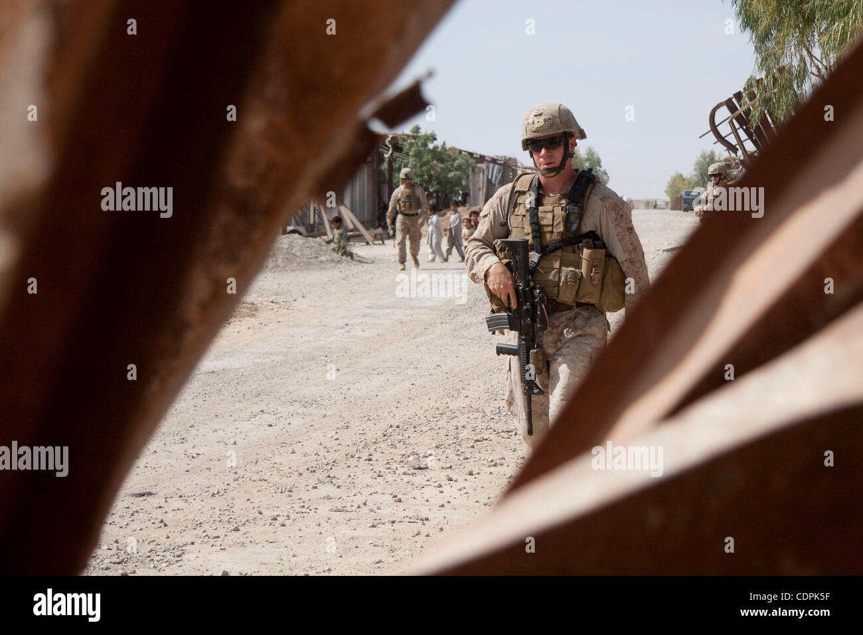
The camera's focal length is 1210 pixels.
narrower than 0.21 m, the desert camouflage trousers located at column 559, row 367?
No.

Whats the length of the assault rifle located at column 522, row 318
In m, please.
0.8

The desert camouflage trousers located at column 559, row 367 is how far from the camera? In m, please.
4.8

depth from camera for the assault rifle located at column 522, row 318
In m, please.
4.9

